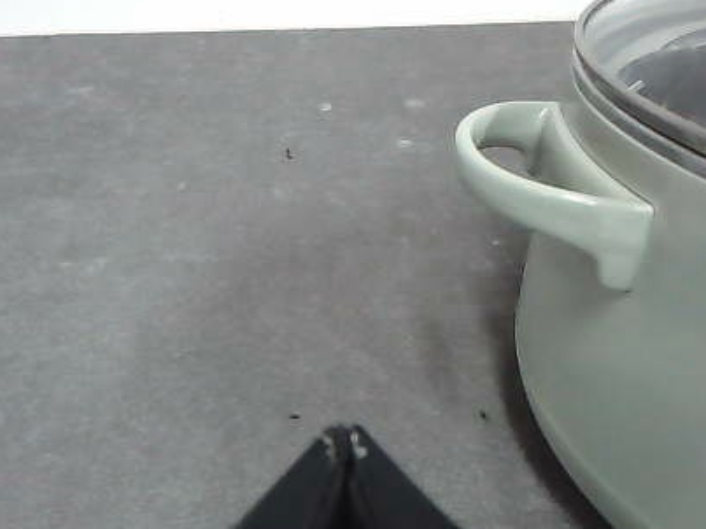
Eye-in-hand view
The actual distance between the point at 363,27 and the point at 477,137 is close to 21.3 in.
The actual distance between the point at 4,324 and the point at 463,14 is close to 21.8 in.
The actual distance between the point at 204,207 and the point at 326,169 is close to 3.3 in.
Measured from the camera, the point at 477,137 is 9.3 in away.
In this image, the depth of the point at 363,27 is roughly 29.3 in.
